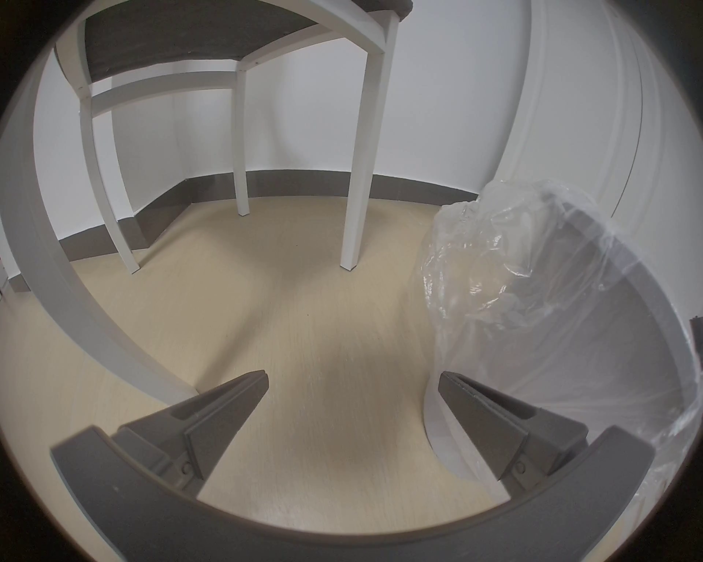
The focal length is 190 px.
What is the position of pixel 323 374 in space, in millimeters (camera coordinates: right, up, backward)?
(-35, -116, -222)

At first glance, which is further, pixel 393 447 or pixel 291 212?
pixel 291 212

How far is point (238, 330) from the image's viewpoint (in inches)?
9.59

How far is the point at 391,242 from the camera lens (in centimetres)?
47.6

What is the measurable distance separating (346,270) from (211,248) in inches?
12.21

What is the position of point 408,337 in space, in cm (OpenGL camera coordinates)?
(8.7, -8.5, -27.9)

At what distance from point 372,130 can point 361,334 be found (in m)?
0.29

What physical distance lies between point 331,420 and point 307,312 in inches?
6.19

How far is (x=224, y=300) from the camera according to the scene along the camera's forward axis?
0.911 feet

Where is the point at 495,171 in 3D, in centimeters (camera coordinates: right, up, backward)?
(69.0, 53.0, -68.8)

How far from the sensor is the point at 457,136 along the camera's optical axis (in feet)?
1.86

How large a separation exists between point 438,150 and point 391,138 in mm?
199

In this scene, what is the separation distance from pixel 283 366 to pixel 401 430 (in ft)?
0.53

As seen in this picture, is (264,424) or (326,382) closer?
(264,424)

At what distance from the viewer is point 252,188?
0.57 m

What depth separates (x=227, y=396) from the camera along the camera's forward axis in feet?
0.20

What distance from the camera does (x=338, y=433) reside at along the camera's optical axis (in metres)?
0.17

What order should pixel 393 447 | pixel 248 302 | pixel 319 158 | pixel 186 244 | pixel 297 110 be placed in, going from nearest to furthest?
pixel 393 447
pixel 248 302
pixel 186 244
pixel 297 110
pixel 319 158

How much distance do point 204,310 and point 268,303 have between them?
108 millimetres

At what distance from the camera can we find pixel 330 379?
0.22m

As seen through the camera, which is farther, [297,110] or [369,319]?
[297,110]

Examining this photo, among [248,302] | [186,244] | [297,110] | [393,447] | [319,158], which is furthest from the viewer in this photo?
[319,158]

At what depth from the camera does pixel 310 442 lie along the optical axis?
16.2 centimetres
